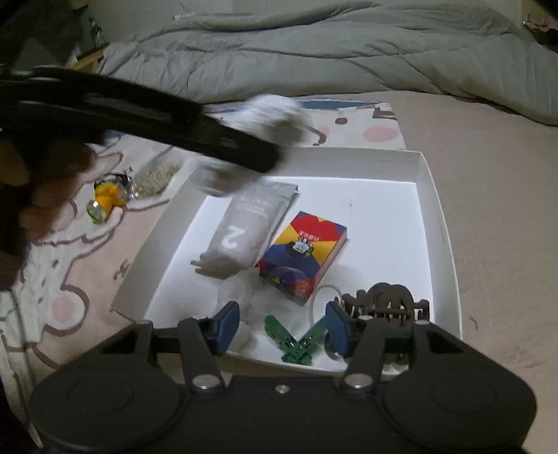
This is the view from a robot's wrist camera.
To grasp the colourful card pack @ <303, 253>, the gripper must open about 6.2 cm.
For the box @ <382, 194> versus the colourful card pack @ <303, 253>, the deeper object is the box.
